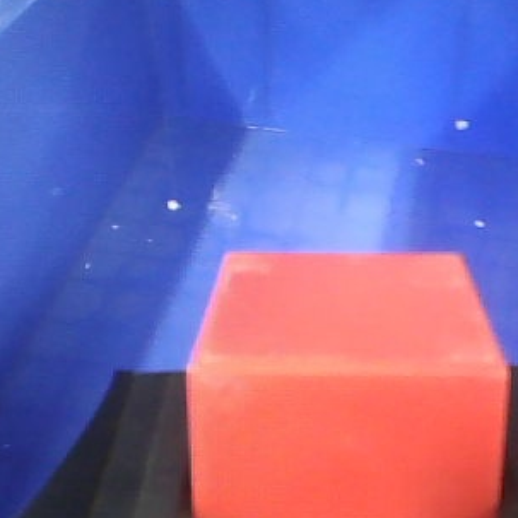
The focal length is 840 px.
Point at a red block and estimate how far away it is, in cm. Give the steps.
Pixel: (349, 371)
Opposite edges: (189, 439), (502, 442)
Apparent span = √((502 − 189)² + (442 − 439)²) = 313 px
True span ≈ 3.2 cm
Depth = focal length × true span / apparent span = 840 × 3.2 / 313 = 8.6 cm
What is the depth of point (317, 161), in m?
0.610
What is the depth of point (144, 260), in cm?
52.5
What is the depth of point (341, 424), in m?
0.085
